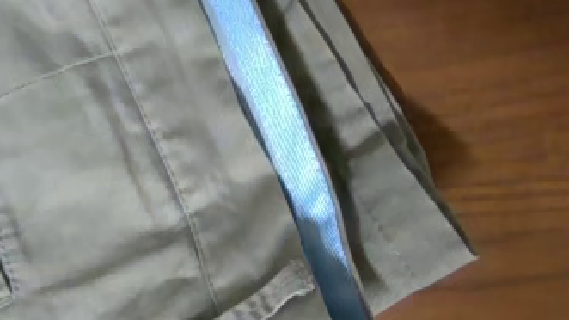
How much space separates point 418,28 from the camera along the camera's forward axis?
21.1 cm

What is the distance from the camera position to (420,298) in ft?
0.742

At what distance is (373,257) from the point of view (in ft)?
0.669

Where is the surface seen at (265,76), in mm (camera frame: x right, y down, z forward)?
(-7, -28, 192)

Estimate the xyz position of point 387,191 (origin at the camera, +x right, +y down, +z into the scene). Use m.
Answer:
(0.036, 0.011, 0.206)

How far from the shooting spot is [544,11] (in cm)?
21.2

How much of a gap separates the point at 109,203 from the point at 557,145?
16.9 cm

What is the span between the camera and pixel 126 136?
0.207 meters

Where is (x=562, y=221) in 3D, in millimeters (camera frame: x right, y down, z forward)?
(104, 23, 224)

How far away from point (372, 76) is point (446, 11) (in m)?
0.036

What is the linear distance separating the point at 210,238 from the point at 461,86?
0.108 metres

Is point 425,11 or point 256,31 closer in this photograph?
point 256,31

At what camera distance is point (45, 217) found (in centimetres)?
20.8

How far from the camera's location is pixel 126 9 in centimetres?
20.1

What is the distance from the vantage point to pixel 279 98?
0.626ft

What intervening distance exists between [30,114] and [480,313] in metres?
0.191

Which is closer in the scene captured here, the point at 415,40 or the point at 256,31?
the point at 256,31

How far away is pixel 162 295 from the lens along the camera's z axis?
207 mm

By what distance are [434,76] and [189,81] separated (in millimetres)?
90

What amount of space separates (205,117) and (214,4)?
0.041 meters
